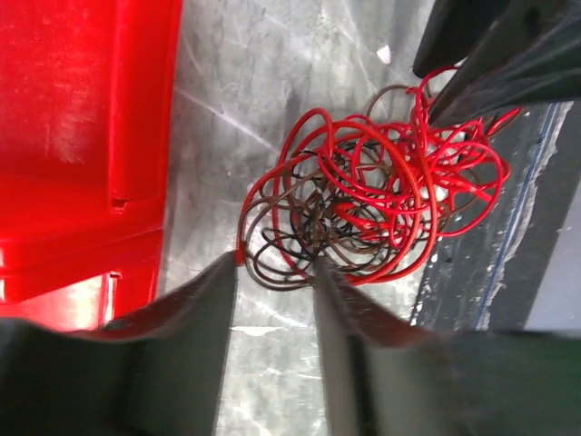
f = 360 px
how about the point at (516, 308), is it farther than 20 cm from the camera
yep
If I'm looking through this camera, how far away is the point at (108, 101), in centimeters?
Around 15.9 cm.
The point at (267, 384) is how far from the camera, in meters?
The depth is 0.234 m.
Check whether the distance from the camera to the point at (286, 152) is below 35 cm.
yep
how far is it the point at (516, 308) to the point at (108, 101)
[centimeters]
About 32.2 cm.
